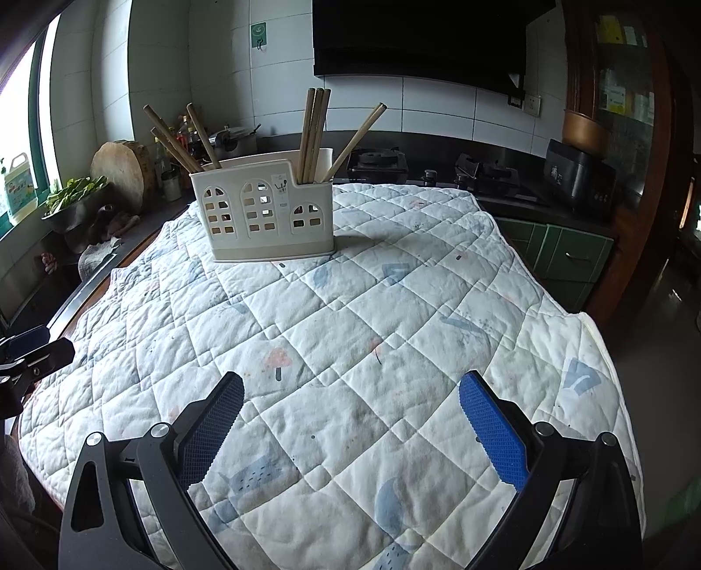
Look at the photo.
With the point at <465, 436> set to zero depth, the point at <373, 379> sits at 4.8 centimetres.
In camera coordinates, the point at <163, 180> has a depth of 70.0 centimetres.
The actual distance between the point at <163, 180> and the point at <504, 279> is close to 100.4 centimetres.
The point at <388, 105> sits 91.1 centimetres from the camera.
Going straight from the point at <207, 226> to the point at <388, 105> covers 98.2 centimetres.
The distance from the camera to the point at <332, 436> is 18.3 centimetres.
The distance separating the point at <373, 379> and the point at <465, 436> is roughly 9.3 centimetres.
